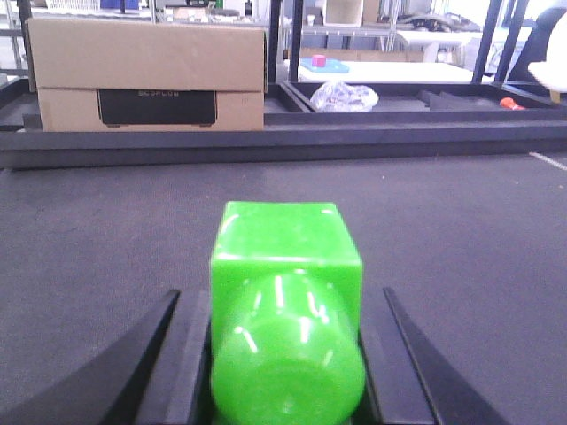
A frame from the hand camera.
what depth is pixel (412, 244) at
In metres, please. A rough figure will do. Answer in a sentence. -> Pixel (412, 244) sits about 0.71 m away.
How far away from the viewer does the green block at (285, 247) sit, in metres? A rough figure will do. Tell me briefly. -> Looks like 0.10 m.
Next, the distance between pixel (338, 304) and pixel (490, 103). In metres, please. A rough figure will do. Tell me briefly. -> Somewhere around 2.10 m.
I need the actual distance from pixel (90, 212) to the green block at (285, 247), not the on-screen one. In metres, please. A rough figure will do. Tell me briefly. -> Somewhere around 0.71 m.
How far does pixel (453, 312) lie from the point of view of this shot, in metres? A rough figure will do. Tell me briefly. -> About 0.57 m from the camera.
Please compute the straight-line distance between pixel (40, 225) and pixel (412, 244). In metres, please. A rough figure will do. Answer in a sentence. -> It's about 0.59 m.
